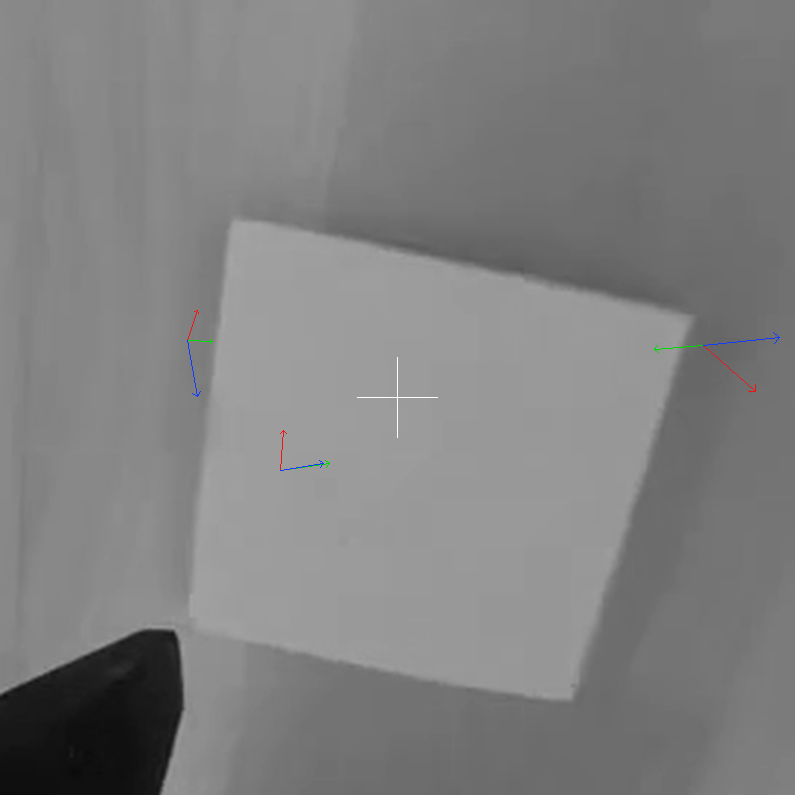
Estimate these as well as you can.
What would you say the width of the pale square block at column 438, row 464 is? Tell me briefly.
The pale square block at column 438, row 464: about 7.8 centimeters.
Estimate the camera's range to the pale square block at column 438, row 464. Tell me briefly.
17.1 centimeters.
